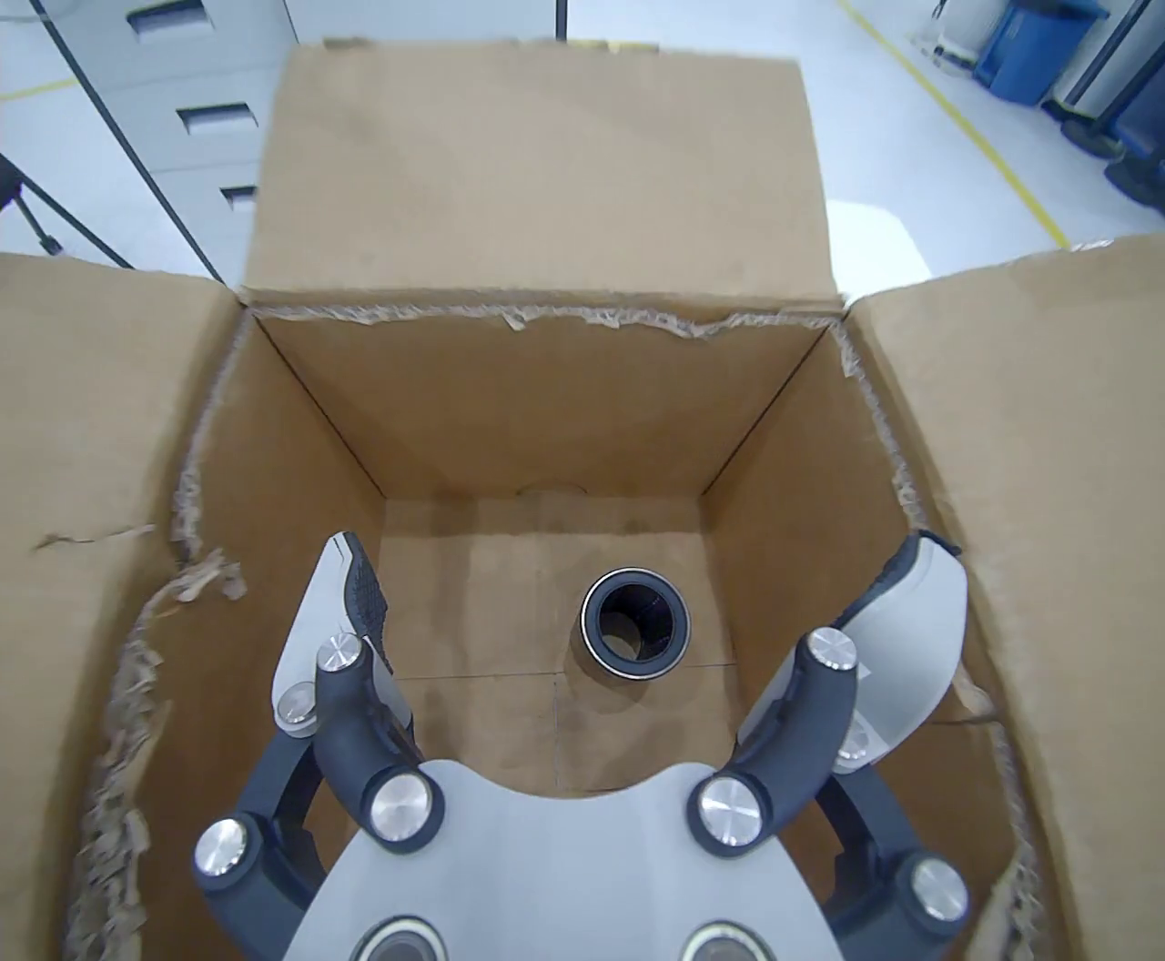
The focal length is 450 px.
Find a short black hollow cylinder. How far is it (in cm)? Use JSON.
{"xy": [633, 622], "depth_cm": 25.4}
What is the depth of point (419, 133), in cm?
18.8
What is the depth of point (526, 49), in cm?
20.0
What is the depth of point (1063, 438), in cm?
13.2
